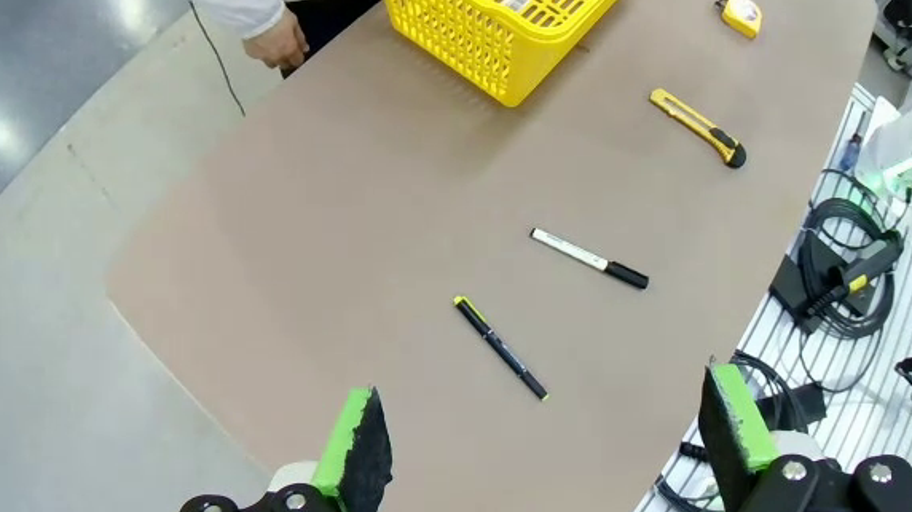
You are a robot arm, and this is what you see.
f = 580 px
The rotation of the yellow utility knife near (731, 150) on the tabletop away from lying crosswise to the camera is 42°.
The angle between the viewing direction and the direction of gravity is 17°.
